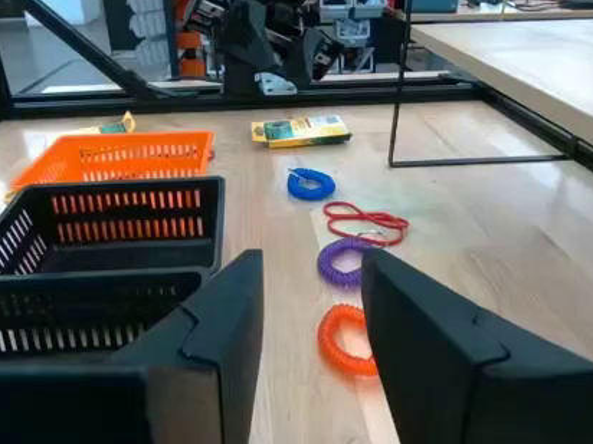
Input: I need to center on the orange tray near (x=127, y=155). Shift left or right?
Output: Left
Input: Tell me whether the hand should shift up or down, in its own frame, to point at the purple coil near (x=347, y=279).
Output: Down
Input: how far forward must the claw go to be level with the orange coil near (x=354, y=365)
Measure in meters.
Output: 0.115m
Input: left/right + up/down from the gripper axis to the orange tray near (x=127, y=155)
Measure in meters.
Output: 0.150m left / 0.079m down
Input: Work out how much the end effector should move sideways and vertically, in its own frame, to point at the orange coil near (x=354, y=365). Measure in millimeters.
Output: 40mm right / 132mm down
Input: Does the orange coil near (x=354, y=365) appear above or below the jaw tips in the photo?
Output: Below
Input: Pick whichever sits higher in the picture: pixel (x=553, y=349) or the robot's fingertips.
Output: The robot's fingertips
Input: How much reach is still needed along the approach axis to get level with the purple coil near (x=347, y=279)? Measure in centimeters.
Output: 19.1cm
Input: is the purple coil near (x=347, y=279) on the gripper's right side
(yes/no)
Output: Yes
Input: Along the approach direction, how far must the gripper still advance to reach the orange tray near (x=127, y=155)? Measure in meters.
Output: 0.352m
